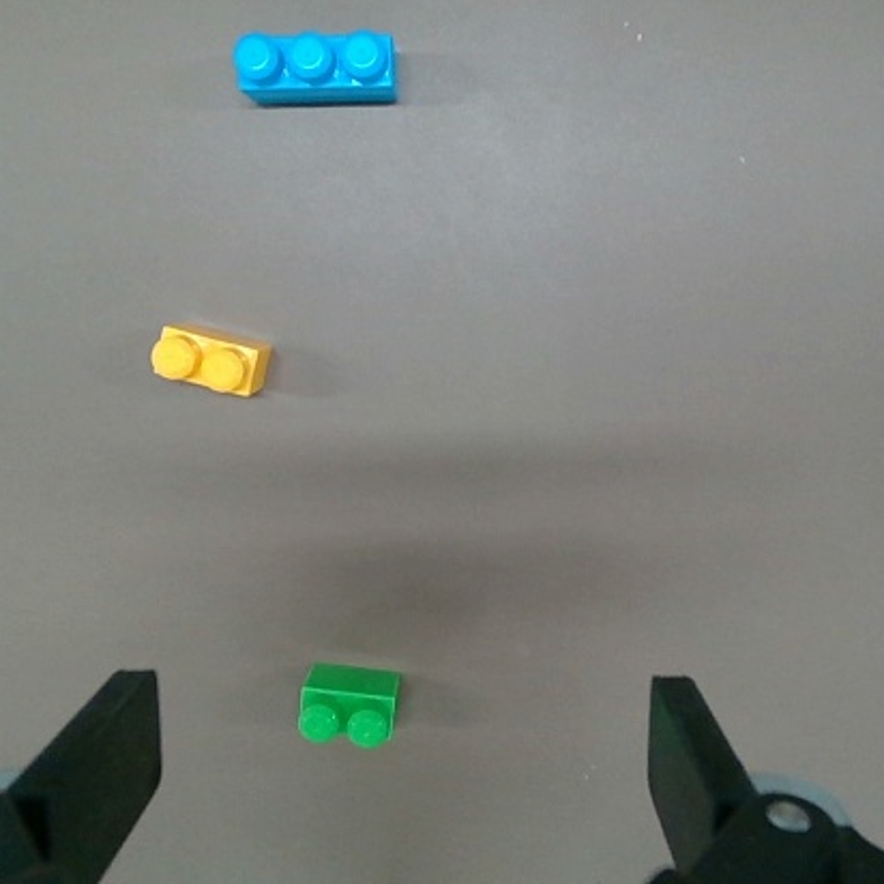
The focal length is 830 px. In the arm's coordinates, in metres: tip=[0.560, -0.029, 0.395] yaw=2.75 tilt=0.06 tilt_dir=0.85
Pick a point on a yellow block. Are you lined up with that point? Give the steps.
Yellow block: at (213, 359)
Going straight down, the gripper lands at: (458, 385)
Offset right in the image ≈ -0.150 m
Offset up in the image ≈ 0.027 m
Image right, in the arm's axes = (cos(yaw), sin(yaw)) = (cos(2.75), sin(2.75)) = (-0.924, 0.382)
Image up, in the arm's axes = (-sin(yaw), cos(yaw)) = (-0.382, -0.924)
Move = offset right * image right + offset up * image up = -0.150 * (-0.924, 0.382) + 0.027 * (-0.382, -0.924) = (0.128, -0.082) m
Target = tip + move = (0.560, -0.029) + (0.128, -0.082) = (0.688, -0.111) m
Distance to move = sqrt(0.128^2 + (-0.082)^2) = 0.152 m
Lined up (within 0.02 m)? 0.152 >= 0.02, so no
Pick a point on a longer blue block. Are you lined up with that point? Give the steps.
Longer blue block: at (310, 67)
Going straight down, the gripper lands at: (458, 385)
Offset right in the image ≈ -0.082 m
Offset up in the image ≈ 0.199 m
Image right, in the arm's axes = (cos(yaw), sin(yaw)) = (cos(2.75), sin(2.75)) = (-0.924, 0.382)
Image up, in the arm's axes = (-sin(yaw), cos(yaw)) = (-0.382, -0.924)
Move = offset right * image right + offset up * image up = -0.082 * (-0.924, 0.382) + 0.199 * (-0.382, -0.924) = (0.000, -0.215) m
Target = tip + move = (0.560, -0.029) + (0.000, -0.215) = (0.560, -0.244) m
Distance to move = sqrt(0.000^2 + (-0.215)^2) = 0.215 m
Lined up (within 0.02 m)? 0.215 >= 0.02, so no
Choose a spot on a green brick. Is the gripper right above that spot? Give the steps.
Green brick: at (348, 700)
Going straight down, the gripper lands at: (458, 385)
Offset right in the image ≈ -0.076 m
Offset up in the image ≈ -0.202 m
Image right, in the arm's axes = (cos(yaw), sin(yaw)) = (cos(2.75), sin(2.75)) = (-0.924, 0.382)
Image up, in the arm's axes = (-sin(yaw), cos(yaw)) = (-0.382, -0.924)
Move = offset right * image right + offset up * image up = -0.076 * (-0.924, 0.382) + (-0.202) * (-0.382, -0.924) = (0.147, 0.158) m
Target = tip + move = (0.560, -0.029) + (0.147, 0.158) = (0.707, 0.129) m
Distance to move = sqrt(0.147^2 + 0.158^2) = 0.216 m
Lined up (within 0.02 m)? 0.216 >= 0.02, so no
